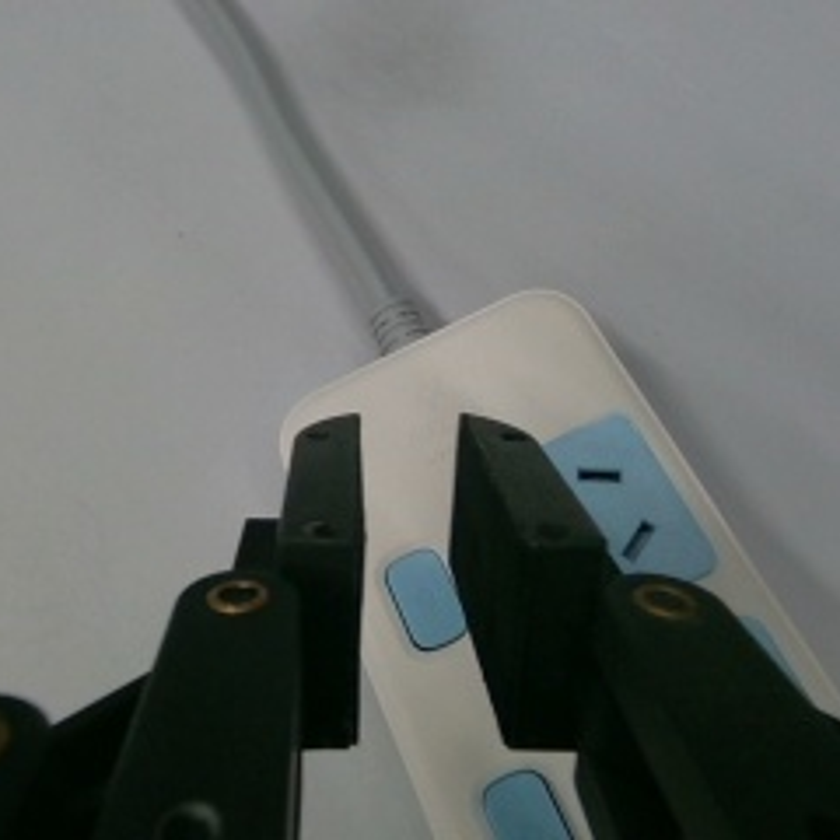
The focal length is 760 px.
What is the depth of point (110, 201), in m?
0.235
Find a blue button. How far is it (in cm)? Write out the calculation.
Location: (418, 579)
Edge pixels: (406, 554), (446, 644)
Span in the image = √((446 - 406)² + (644 - 554)²) = 98 px
Actual span ≈ 1.8 cm
Depth = focal length × actual span / span in the image = 760 × 1.8 / 98 = 14.0 cm
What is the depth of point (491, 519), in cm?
8.2
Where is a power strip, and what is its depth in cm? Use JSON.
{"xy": [519, 365], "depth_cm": 15.3}
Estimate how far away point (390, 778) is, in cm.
15.8
